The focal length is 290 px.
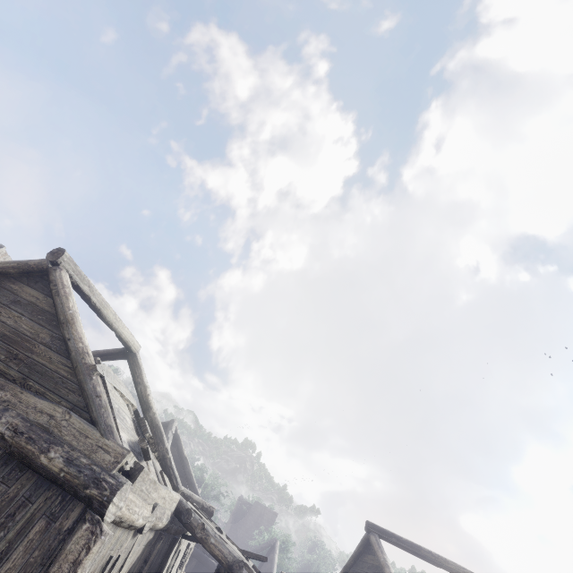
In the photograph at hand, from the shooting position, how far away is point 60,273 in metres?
6.95

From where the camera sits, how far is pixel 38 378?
18.4 feet

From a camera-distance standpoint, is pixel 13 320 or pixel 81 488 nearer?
pixel 81 488

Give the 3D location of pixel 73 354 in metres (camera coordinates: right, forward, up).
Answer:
(-4.35, 5.86, -1.38)

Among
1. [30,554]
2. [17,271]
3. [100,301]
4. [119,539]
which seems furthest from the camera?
[100,301]

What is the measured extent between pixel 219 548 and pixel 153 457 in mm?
3289

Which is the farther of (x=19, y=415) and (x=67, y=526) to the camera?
(x=19, y=415)

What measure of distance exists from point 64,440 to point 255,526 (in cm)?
5153

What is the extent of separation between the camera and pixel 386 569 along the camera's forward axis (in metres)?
10.7

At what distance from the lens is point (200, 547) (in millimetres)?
22281

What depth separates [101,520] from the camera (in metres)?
4.23

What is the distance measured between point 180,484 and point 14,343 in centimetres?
590

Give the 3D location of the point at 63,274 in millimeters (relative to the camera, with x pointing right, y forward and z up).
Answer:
(-5446, 6984, 295)

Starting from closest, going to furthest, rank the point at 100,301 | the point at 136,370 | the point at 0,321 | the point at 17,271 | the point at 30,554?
the point at 30,554 → the point at 0,321 → the point at 17,271 → the point at 100,301 → the point at 136,370

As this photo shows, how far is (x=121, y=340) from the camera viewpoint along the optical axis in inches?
398

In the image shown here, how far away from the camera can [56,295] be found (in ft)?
21.6

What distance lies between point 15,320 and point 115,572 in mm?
5616

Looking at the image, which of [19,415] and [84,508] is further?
[19,415]

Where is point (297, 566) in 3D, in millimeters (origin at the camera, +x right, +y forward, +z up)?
(1927, 49344, -48187)

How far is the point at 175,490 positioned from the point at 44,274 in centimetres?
689

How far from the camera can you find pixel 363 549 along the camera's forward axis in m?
12.8

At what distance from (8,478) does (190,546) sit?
13017 millimetres

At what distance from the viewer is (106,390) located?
572 centimetres
